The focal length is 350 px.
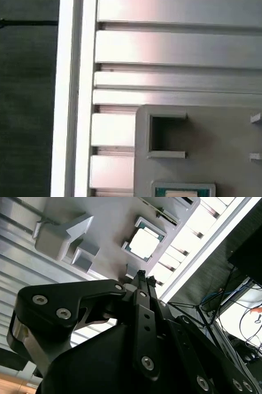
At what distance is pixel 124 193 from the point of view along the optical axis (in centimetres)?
33.2

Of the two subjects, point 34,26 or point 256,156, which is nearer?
point 256,156

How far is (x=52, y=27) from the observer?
1.284 m

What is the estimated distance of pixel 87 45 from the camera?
35.3cm

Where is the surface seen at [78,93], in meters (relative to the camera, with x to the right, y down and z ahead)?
(-0.050, -0.004, 0.354)

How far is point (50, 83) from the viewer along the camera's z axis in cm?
126.2

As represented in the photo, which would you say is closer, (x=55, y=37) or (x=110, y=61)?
(x=110, y=61)

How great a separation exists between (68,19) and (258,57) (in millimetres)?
185

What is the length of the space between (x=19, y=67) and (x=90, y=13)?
99.1 cm

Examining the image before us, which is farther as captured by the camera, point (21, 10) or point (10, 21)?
point (21, 10)

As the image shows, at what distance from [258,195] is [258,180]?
1.4cm

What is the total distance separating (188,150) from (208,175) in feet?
0.097

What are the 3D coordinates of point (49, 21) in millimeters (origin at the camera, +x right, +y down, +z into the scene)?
(-274, -258, 1281)

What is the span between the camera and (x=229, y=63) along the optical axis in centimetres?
33.1

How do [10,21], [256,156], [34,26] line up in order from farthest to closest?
[34,26], [10,21], [256,156]

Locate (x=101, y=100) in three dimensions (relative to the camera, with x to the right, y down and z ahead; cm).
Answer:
(-2.7, 0.3, 34.5)

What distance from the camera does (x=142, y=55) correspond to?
13.56 inches

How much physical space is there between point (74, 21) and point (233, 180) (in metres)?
0.214

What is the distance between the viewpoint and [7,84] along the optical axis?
1286 millimetres

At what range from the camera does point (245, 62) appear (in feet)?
1.078

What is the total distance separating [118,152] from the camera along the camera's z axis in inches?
13.33

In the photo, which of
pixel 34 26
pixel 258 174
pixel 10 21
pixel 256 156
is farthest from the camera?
pixel 34 26

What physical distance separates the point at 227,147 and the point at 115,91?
0.118 m
